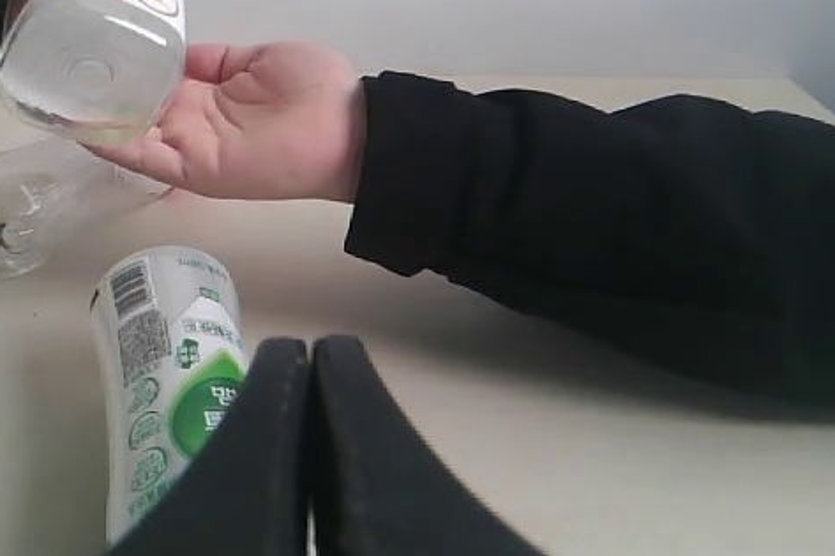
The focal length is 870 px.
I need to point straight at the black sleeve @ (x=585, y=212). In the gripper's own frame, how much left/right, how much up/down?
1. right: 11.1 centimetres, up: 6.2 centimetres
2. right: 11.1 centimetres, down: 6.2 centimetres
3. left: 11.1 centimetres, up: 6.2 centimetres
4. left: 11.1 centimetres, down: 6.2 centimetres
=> 2.
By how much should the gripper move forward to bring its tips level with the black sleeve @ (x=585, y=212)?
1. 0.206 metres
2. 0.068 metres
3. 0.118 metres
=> 1.
